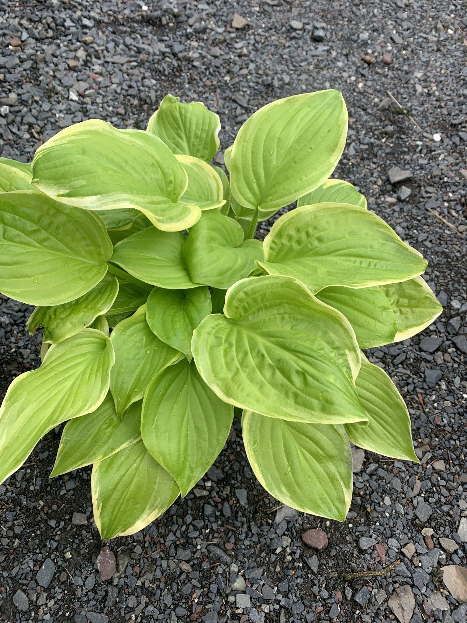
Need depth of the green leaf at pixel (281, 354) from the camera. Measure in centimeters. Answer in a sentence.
The distance between the lens and the green leaf at pixel (281, 354) is 50.6 centimeters.
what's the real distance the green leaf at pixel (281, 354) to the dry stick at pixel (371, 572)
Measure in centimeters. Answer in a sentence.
The Euclidean distance from the green leaf at pixel (281, 354) to the dry stick at pixel (371, 572) measures 31.7 centimeters.
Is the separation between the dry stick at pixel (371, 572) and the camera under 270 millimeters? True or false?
false
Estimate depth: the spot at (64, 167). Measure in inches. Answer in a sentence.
The distance between the lens and the spot at (64, 167) is 19.9 inches.
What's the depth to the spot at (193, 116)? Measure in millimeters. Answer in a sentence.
The estimated depth of the spot at (193, 116) from the camera is 713 millimeters.
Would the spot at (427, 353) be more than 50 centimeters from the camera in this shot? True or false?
true
